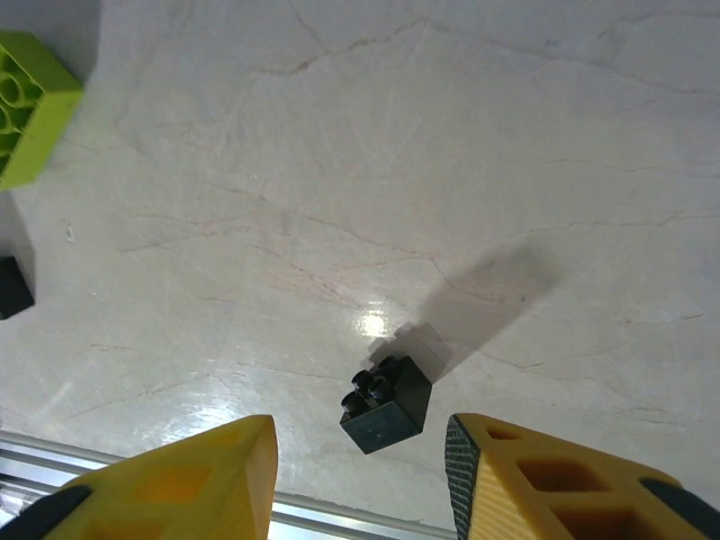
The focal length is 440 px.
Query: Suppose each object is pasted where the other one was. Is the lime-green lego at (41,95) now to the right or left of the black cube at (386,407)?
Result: right
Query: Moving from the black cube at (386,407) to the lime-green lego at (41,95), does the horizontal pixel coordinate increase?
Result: no
